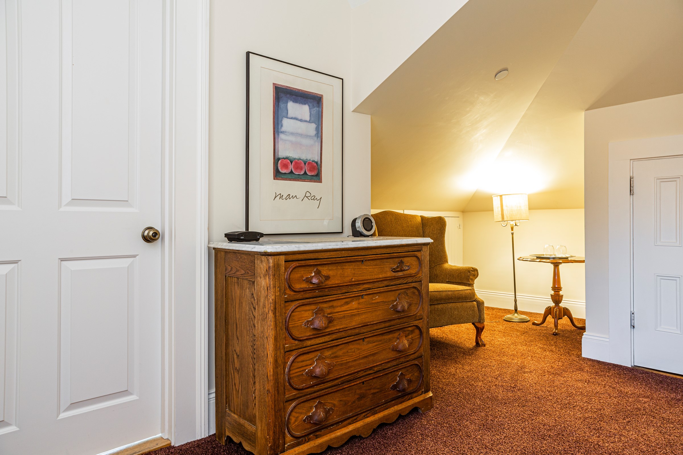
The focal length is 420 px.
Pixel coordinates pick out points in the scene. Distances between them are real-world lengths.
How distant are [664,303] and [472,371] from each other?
4.33ft

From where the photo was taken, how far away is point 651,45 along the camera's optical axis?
8.22ft

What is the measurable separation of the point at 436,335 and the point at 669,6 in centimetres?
268

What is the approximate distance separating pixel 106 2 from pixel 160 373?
1.53 m

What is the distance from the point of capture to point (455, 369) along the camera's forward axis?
2678 millimetres

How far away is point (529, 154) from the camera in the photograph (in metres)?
3.78

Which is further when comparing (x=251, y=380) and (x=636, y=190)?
(x=636, y=190)

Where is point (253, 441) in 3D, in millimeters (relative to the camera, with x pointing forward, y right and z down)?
(1562, -329, 802)

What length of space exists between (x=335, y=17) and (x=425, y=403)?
2145 millimetres

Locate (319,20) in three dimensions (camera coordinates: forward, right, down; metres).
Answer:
(2.31, -0.12, -1.14)

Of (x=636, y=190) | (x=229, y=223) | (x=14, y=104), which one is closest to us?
(x=14, y=104)

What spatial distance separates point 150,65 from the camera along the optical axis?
5.78 feet

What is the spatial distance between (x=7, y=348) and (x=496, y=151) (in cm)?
368

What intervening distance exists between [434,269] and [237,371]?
2370 mm

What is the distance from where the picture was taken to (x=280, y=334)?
151 cm

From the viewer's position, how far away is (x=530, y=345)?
3.23m

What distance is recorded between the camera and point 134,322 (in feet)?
5.64

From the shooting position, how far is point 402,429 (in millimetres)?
1863

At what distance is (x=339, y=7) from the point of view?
7.91 ft

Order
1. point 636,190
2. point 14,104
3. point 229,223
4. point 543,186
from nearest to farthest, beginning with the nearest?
1. point 14,104
2. point 229,223
3. point 636,190
4. point 543,186

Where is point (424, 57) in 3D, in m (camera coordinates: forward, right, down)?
(2.28, 0.45, -0.93)

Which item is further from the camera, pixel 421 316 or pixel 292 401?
pixel 421 316
